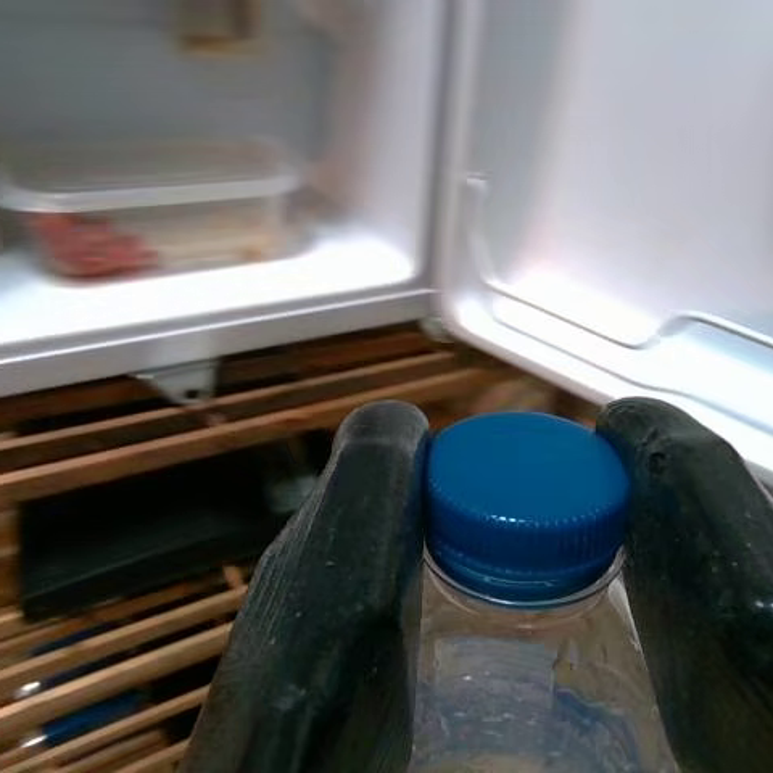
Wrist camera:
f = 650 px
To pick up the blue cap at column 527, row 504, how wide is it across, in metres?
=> Around 0.025 m, I'd say.
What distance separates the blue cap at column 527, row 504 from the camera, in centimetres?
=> 7.9 cm, roughly.
